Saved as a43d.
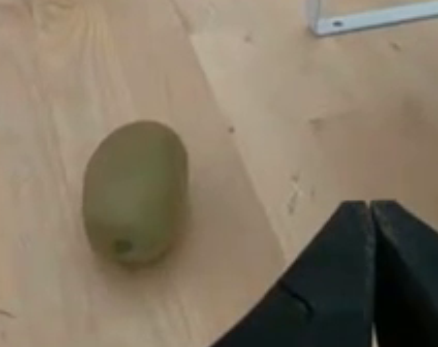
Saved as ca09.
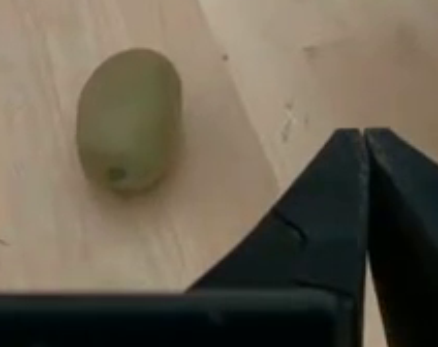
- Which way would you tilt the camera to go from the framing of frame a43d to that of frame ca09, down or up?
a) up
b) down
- b
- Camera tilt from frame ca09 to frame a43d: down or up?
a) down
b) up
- b
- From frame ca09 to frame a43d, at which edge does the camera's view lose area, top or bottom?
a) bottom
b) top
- a
